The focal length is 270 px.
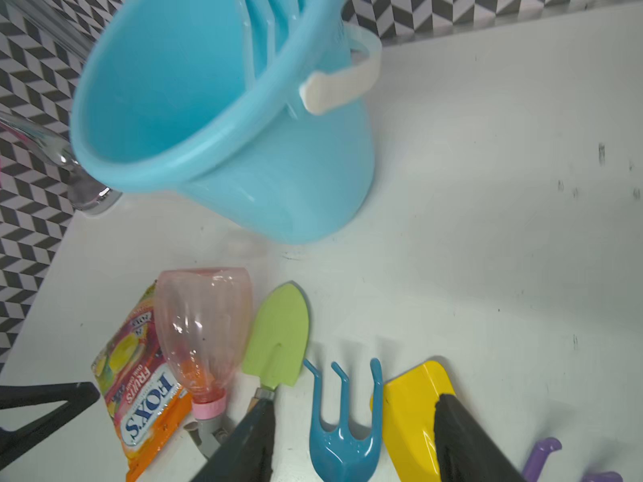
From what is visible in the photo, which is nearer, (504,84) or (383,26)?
(504,84)

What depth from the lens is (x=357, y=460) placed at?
21.3 cm

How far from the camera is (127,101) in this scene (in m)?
0.24

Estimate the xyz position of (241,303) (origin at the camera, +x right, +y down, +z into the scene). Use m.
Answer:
(-0.080, 0.060, 0.275)

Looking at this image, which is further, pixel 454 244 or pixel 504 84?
pixel 504 84

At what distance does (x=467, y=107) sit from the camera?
29.0 cm

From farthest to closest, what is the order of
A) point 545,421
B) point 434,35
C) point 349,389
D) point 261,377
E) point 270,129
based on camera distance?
point 434,35
point 261,377
point 349,389
point 545,421
point 270,129

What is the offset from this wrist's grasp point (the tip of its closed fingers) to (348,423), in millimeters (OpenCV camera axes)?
(19, 95, 136)

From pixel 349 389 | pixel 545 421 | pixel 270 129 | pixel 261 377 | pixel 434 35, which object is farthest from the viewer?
pixel 434 35

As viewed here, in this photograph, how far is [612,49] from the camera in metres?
0.25

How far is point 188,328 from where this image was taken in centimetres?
24.3

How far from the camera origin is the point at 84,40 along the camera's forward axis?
55.9 cm

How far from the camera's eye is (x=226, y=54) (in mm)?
271

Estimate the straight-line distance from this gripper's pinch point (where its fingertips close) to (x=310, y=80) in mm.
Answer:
136

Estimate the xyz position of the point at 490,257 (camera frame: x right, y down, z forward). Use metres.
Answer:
(0.150, 0.013, 0.231)

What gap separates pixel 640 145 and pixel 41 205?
33.27 inches

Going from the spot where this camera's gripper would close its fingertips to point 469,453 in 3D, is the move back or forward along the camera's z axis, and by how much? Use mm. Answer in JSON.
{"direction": "back", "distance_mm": 30}

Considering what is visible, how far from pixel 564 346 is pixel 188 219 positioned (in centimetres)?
43.9

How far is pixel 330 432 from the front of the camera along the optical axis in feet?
0.76

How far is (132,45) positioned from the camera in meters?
0.24

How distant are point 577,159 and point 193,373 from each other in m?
0.39

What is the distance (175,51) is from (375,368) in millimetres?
328

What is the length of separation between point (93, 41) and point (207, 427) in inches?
30.02

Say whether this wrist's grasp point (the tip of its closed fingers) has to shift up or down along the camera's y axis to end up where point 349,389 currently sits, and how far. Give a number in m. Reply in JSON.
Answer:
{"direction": "down", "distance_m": 0.073}

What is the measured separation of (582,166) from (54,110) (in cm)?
80.5

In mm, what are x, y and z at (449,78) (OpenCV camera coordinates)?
(149, -176, 312)

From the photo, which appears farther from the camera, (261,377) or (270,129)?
(261,377)
